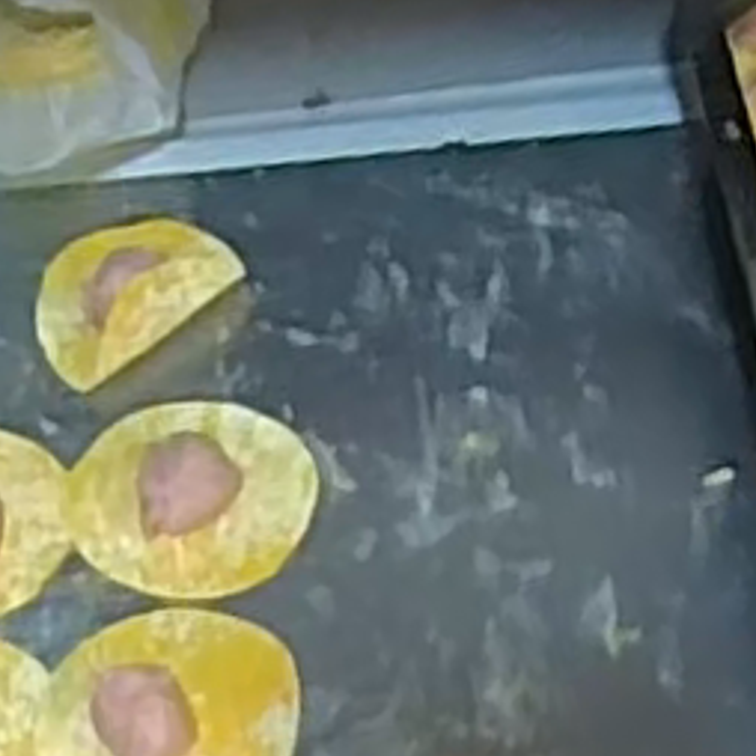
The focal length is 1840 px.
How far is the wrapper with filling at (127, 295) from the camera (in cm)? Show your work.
Opposite edges: (49, 368), (223, 240)
Physical span ≈ 7.9 cm
Apparent span = sqrt((223 - 49)^2 + (368 - 240)^2) = 216 px
Depth = focal length * physical span / apparent span = 1840 * 7.9 / 216 = 67.3 cm
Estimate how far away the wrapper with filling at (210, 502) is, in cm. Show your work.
Opposite edges: (69, 497), (320, 497)
Physical span ≈ 8.6 cm
Apparent span = 320 - 69 = 251 px
Depth = focal length * physical span / apparent span = 1840 * 8.6 / 251 = 63.0 cm
